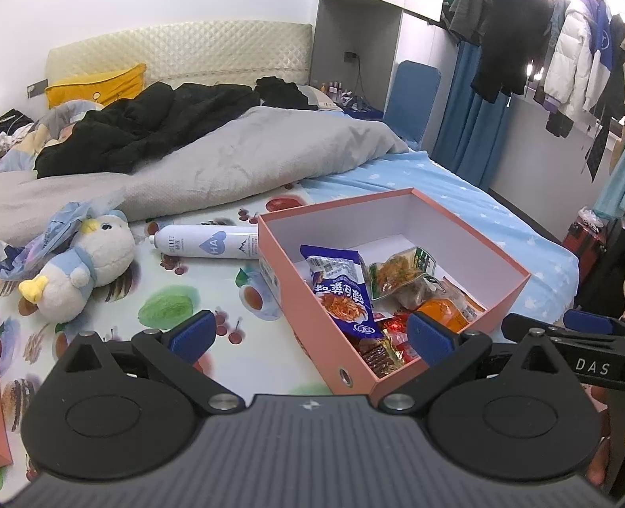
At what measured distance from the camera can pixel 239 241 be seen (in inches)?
19.49

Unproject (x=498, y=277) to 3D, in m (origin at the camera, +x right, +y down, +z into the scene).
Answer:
(0.318, 0.043, 0.435)

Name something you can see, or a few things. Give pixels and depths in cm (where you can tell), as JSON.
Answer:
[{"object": "plush duck", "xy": [83, 265], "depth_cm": 35.4}, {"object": "clear green-labelled packet", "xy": [400, 273]}, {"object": "white tube-shaped bottle", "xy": [210, 247], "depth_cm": 49.0}, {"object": "blue packet", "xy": [345, 297], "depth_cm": 41.2}, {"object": "open salmon-pink box", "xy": [507, 265], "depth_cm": 41.3}, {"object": "grey duvet", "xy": [242, 158], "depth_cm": 68.0}]

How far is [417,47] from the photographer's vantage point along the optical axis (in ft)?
5.30

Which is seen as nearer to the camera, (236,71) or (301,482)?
(301,482)

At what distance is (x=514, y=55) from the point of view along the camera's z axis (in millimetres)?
948

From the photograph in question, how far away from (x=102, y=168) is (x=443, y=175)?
1044 mm

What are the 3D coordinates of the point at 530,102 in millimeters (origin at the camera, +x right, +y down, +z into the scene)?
(1620, -1101, 1522)

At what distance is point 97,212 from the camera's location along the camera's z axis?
0.41 metres

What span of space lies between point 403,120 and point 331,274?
1.71 metres

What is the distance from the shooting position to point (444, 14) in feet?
4.83

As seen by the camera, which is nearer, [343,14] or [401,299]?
[401,299]

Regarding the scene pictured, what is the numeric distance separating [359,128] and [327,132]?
12.8cm

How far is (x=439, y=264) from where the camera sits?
1.827 feet

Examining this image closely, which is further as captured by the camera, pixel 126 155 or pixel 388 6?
pixel 388 6

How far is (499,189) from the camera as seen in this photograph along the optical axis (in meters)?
2.07

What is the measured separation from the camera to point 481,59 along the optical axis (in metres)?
1.05

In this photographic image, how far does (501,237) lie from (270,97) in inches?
49.44
